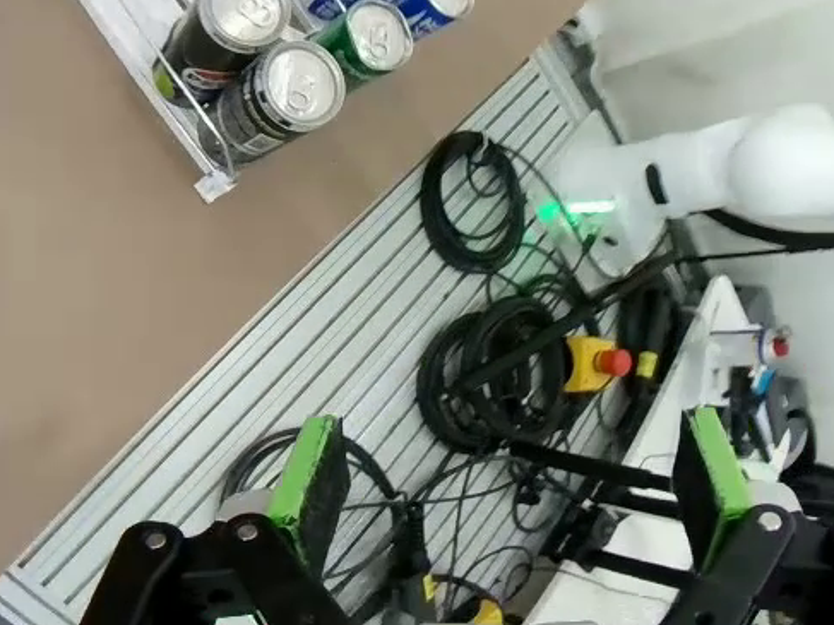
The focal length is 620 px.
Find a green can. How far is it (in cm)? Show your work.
Position in the image: (369, 38)
Edges: (347, 12), (390, 73)
Span in pixels = sqrt((390 - 347)^2 + (73 - 12)^2) = 75 px
True span: about 4.9 cm
Depth = focal length * true span / span in pixels = 620 * 4.9 / 75 = 40.5 cm
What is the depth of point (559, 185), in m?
0.892
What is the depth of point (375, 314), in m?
0.715
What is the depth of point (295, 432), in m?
0.637
